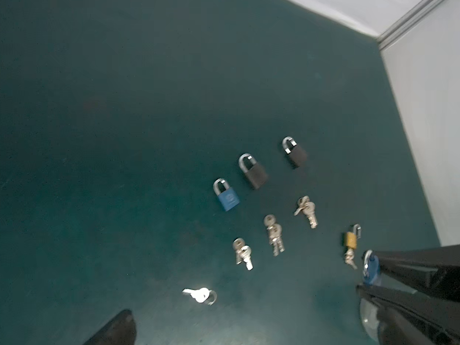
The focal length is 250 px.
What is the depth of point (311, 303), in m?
0.381
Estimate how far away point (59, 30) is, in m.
0.299
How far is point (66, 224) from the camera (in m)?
0.255
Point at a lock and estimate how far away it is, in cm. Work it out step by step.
Pixel: (297, 154)
Edges: (286, 137), (303, 163)
Size in pixels = √((303 - 286)² + (163 - 137)²) = 31 px
True size ≈ 5.3 cm
Distance = focal length × true size / size in pixels = 250 × 5.3 / 31 = 42.7 cm
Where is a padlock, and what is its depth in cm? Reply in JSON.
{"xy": [256, 173], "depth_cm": 37.6}
